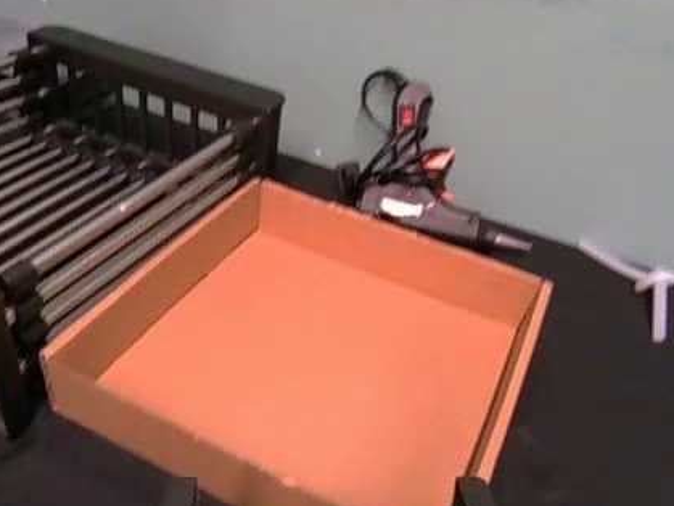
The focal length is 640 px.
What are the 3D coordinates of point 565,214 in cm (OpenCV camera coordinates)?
(16.6, -2.7, 47.5)

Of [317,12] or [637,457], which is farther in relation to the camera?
[317,12]

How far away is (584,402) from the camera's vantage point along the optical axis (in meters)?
0.352

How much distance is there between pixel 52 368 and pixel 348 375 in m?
0.152

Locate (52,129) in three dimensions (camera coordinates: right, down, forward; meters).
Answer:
(-0.229, -0.099, 0.505)

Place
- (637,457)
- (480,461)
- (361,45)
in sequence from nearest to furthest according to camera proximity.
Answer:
1. (480,461)
2. (637,457)
3. (361,45)

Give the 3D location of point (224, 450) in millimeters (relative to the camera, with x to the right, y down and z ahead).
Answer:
(-46, 81, 251)

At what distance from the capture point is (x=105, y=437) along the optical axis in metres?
0.291

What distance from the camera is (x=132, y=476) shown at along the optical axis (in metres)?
0.276

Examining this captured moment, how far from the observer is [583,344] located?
1.288 ft

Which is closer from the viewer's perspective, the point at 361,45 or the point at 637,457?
the point at 637,457

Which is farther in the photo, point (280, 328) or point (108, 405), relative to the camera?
point (280, 328)

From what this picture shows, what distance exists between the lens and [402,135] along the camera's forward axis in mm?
443

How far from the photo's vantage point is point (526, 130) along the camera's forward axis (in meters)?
0.457

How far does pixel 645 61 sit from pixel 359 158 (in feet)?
0.696

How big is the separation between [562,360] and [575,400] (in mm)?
32

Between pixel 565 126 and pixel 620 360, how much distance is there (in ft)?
0.533

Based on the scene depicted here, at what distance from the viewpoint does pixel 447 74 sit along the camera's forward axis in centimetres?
46.1

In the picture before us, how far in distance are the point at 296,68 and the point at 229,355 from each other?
26.3cm

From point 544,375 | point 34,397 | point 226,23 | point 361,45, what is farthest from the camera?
point 226,23

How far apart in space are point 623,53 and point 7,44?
494 millimetres

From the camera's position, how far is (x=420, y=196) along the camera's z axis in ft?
1.484

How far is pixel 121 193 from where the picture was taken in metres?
0.450
